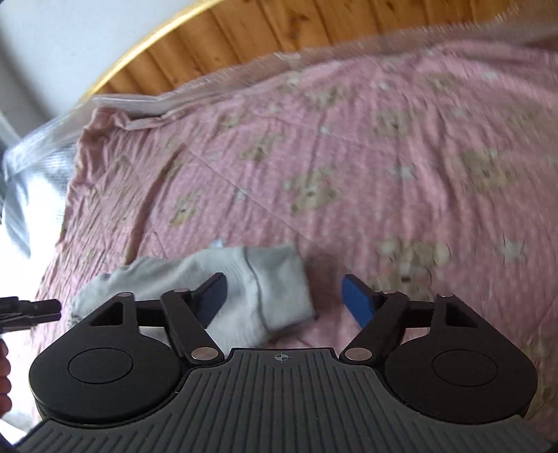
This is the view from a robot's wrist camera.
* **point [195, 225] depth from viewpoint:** 29 centimetres
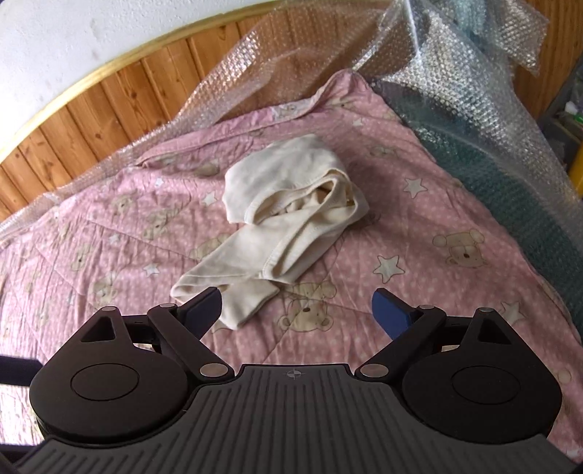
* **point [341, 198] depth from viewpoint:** 26 centimetres
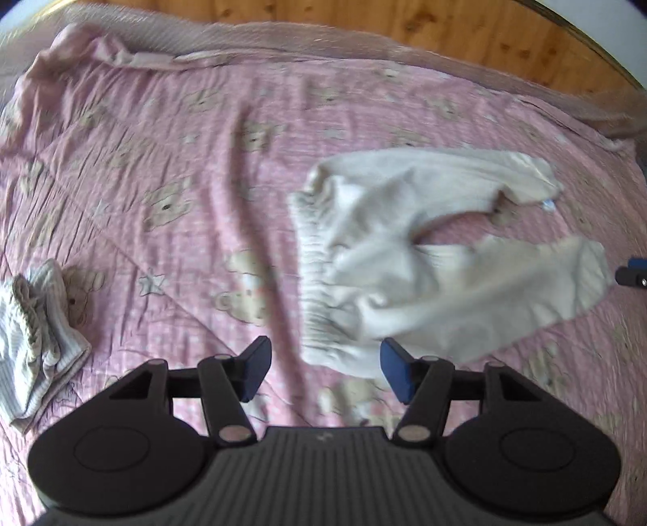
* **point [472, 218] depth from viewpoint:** 28 centimetres
